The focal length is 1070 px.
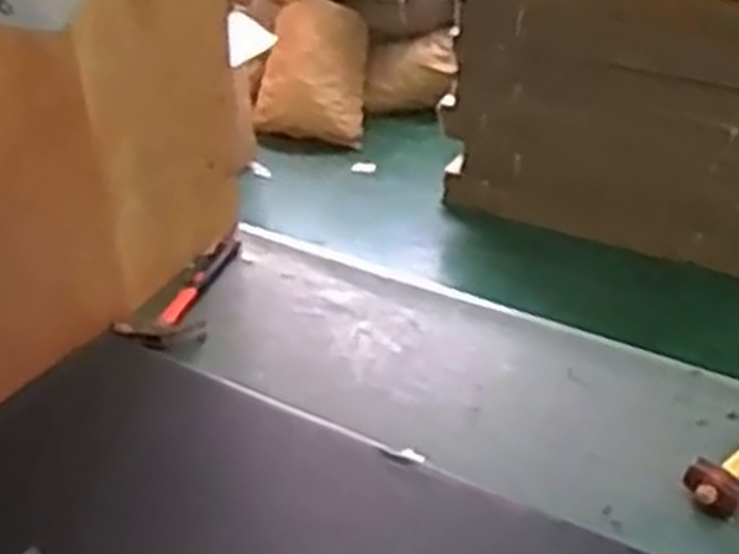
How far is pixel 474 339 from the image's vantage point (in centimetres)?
167.0

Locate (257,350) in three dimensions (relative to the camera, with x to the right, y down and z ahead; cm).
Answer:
(-17.2, 11.9, 167.7)

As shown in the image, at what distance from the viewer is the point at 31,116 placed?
4.884ft

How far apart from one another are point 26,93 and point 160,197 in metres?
0.309

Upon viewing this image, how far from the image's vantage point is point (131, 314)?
1.720m

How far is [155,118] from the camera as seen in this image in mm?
1678

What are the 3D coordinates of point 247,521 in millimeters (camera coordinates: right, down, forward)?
(-156, 318, 1363)

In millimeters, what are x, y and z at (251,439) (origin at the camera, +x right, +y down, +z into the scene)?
(-154, 217, 1406)

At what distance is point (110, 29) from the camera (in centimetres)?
155.5

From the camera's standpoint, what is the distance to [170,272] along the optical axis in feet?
5.906

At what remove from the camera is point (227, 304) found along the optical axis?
176.8 cm

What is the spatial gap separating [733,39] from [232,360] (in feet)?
5.559

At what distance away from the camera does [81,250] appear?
1.617 meters

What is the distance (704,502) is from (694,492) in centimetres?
2.1

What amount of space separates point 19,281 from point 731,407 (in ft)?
3.333

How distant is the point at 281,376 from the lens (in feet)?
5.303

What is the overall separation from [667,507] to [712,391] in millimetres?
220
